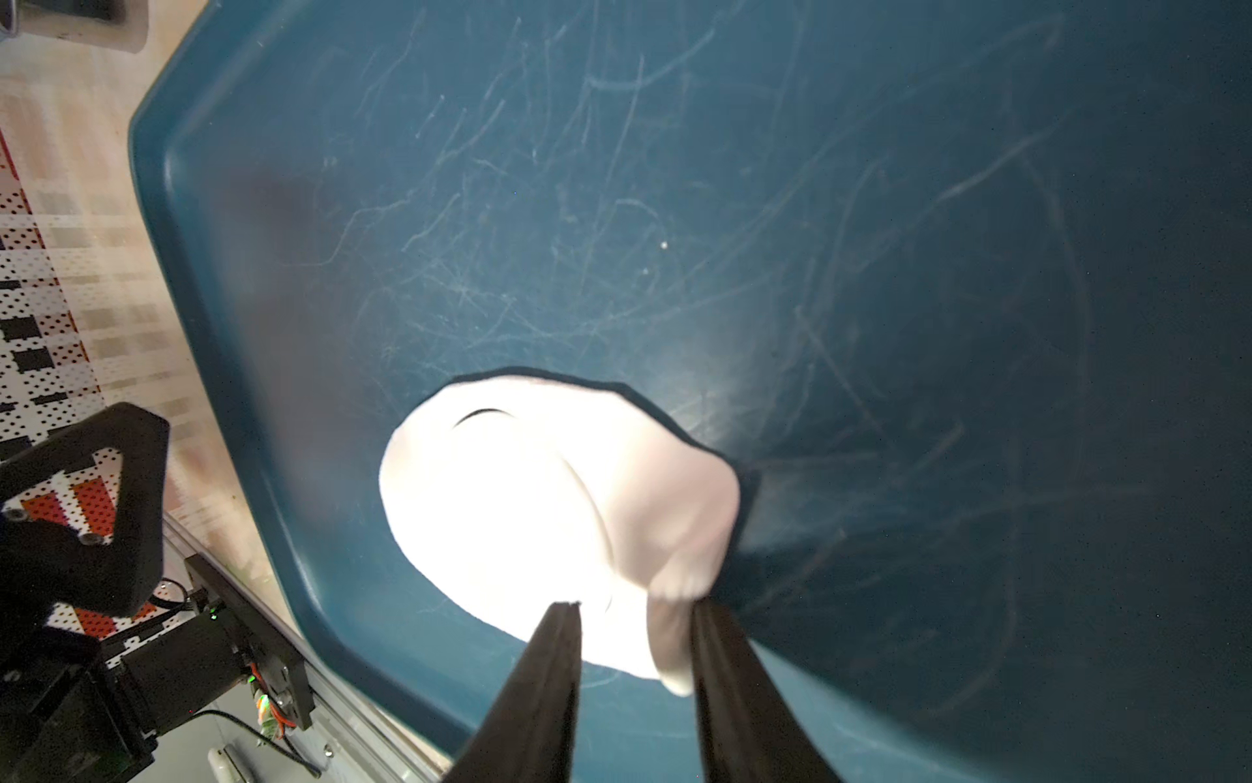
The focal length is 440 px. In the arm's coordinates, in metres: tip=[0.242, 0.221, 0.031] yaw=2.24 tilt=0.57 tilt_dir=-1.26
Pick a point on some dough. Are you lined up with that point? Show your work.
Dough: at (550, 498)
Going straight down, the gripper lands at: (637, 628)
Gap right in the picture ≈ -0.032 m
Gap up in the picture ≈ 0.016 m
Picture right, in the arm's axes = (cos(yaw), sin(yaw)) = (cos(2.24), sin(2.24)) = (-0.620, 0.784)
Picture up, in the arm's axes = (-sin(yaw), cos(yaw)) = (-0.784, -0.620)
Move = gap right × picture right + gap up × picture up = -0.032 × (-0.620, 0.784) + 0.016 × (-0.784, -0.620) = (0.007, -0.035) m
Target = tip + move = (0.242, 0.221) + (0.007, -0.035) = (0.249, 0.186) m
Length of the move = √(0.007² + (-0.035)²) = 0.036 m
Lined up (within 0.02 m)? 0.036 ≥ 0.02, so no
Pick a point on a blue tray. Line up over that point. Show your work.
Blue tray: at (889, 230)
Going straight down, the gripper lands at: (637, 628)
Gap right in the picture ≈ 0.037 m
Gap up in the picture ≈ 0.078 m
Picture right, in the arm's axes = (cos(yaw), sin(yaw)) = (cos(2.24), sin(2.24)) = (-0.620, 0.784)
Picture up, in the arm's axes = (-sin(yaw), cos(yaw)) = (-0.784, -0.620)
Move = gap right × picture right + gap up × picture up = 0.037 × (-0.620, 0.784) + 0.078 × (-0.784, -0.620) = (-0.084, -0.019) m
Target = tip + move = (0.242, 0.221) + (-0.084, -0.019) = (0.158, 0.202) m
Length of the move = √((-0.084)² + (-0.019)²) = 0.086 m
Already lined up (within 0.02 m)? 0.086 ≥ 0.02, so no
